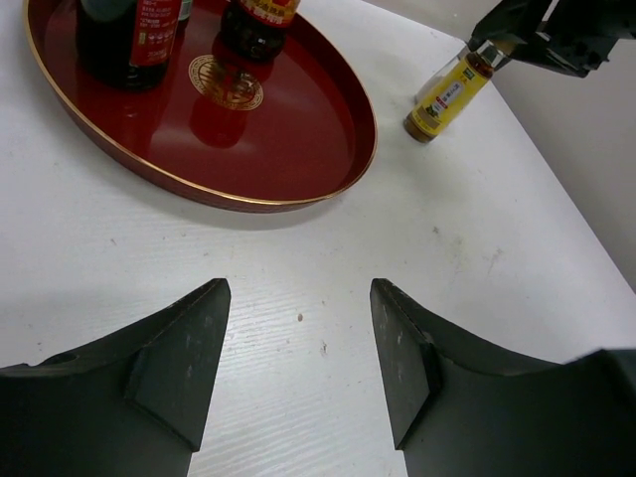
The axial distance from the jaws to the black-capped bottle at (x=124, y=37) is 19 cm.
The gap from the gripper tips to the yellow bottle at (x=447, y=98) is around 37 cm.
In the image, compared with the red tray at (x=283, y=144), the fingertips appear lower.
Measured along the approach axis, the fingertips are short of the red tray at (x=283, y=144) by 21 cm.
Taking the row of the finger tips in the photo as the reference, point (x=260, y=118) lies above it.
